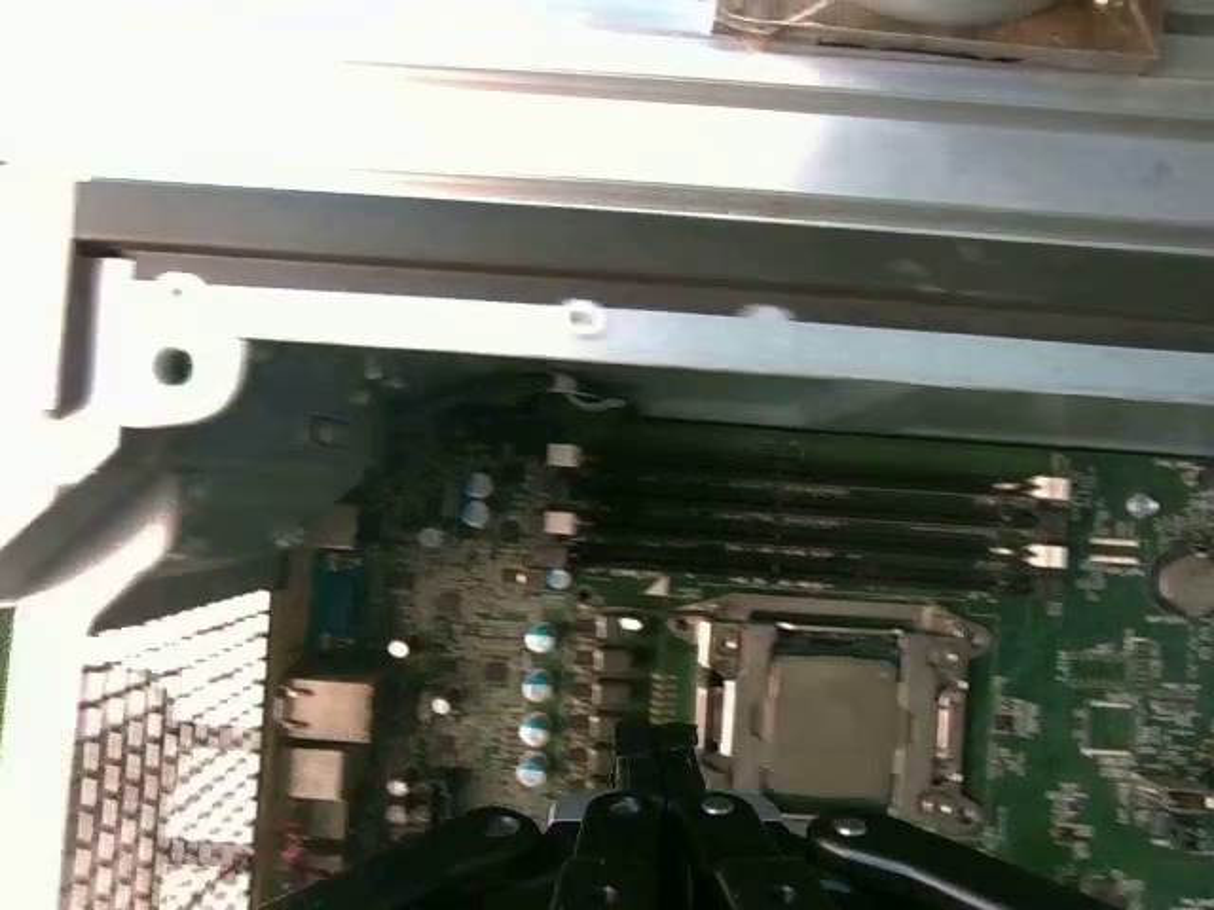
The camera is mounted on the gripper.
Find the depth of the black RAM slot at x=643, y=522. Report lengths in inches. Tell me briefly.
9.4 in or so.
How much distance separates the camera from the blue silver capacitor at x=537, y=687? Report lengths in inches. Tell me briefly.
Roughly 9.0 in.
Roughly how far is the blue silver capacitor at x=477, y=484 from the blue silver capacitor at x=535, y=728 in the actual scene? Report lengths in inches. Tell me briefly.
About 3.0 in apart.
